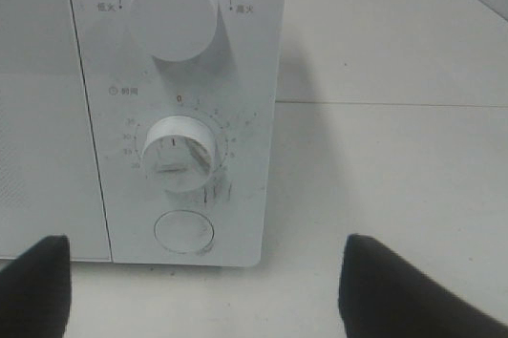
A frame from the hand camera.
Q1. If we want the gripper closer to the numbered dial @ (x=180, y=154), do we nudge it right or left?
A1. Left

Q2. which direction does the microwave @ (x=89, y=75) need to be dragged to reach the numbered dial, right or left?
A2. Right

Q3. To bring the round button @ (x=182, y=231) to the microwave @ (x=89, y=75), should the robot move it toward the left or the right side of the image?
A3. Left

